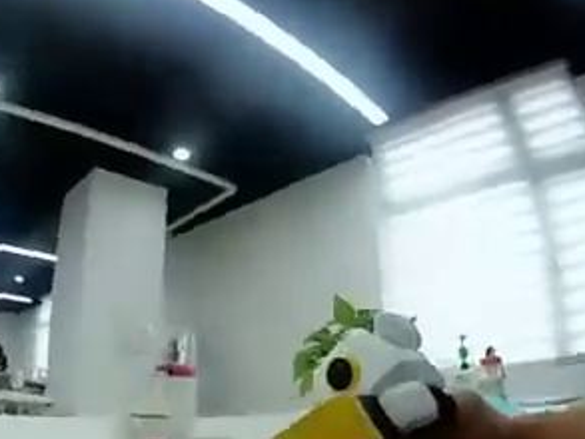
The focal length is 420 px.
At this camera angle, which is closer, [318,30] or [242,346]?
[318,30]

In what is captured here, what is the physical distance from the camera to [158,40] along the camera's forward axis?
2211mm

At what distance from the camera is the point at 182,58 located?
236.3 centimetres

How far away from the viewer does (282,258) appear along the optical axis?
3346mm

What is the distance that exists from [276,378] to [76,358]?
1.467 metres

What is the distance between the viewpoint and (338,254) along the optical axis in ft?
9.925

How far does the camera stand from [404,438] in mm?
163

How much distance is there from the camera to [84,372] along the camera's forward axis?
2.469 metres

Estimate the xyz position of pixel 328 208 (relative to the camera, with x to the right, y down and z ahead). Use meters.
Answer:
(0.275, -0.086, 3.216)

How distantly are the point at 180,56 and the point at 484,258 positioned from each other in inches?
83.52

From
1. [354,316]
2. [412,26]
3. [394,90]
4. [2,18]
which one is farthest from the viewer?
[394,90]

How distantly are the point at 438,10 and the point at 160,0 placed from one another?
154.2 centimetres

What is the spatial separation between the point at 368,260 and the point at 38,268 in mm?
3902

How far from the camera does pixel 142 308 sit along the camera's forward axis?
9.663 ft

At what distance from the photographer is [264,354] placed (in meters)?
3.137

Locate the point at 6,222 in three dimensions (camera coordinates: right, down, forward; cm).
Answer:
(-294.9, -6.6, 371.1)

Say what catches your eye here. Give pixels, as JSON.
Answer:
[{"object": "plant", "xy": [332, 340]}]

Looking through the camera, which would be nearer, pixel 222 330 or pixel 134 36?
pixel 134 36
